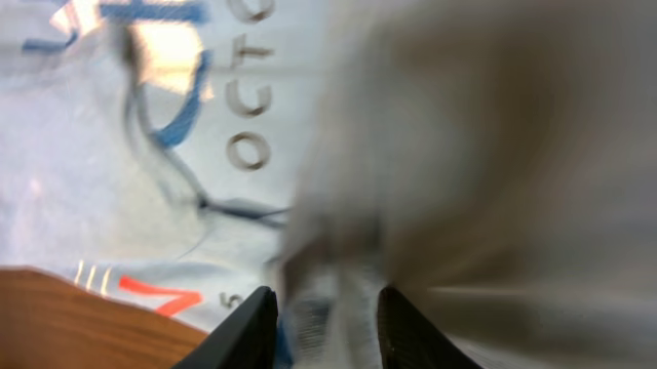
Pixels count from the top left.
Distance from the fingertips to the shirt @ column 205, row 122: seventy-seven millimetres.
